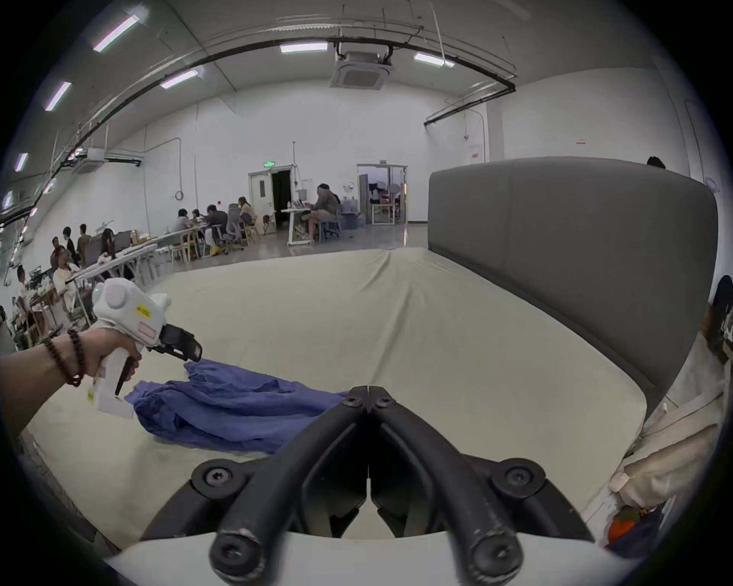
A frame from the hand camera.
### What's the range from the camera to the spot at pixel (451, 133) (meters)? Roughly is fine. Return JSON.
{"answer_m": 6.2}

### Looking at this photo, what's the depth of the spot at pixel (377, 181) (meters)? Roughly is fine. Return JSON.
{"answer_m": 6.7}

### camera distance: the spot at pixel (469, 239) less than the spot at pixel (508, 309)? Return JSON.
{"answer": false}

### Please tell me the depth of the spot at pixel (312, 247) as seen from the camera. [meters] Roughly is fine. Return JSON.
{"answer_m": 4.0}

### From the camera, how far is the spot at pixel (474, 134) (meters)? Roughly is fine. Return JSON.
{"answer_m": 5.8}

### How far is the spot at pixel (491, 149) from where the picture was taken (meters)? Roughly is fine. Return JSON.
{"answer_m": 5.5}

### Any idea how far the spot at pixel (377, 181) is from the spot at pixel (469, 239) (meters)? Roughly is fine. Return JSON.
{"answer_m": 6.7}

